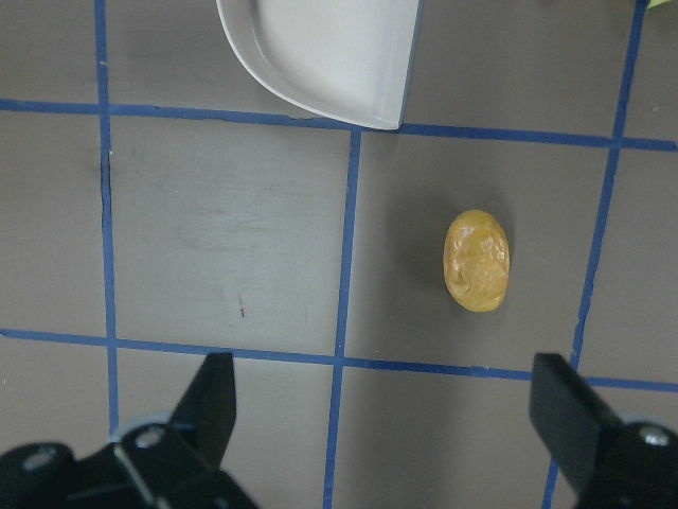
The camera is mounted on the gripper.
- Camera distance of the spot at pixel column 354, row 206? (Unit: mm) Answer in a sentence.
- The camera depth at the spot at pixel column 354, row 206 is 470 millimeters.
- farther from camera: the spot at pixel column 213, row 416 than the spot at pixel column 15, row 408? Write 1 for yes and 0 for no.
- 0
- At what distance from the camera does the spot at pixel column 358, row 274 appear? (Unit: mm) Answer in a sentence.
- The camera's distance to the spot at pixel column 358, row 274 comes out to 479 millimeters.
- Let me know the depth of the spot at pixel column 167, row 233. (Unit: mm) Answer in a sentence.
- Along the camera's viewing axis, the spot at pixel column 167, row 233 is 475 millimeters out.
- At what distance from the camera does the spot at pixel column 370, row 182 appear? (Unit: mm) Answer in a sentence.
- The range from the camera to the spot at pixel column 370, row 182 is 466 millimeters.
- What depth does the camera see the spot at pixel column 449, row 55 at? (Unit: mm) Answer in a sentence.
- From the viewpoint of this photo, the spot at pixel column 449, row 55 is 449 millimeters away.
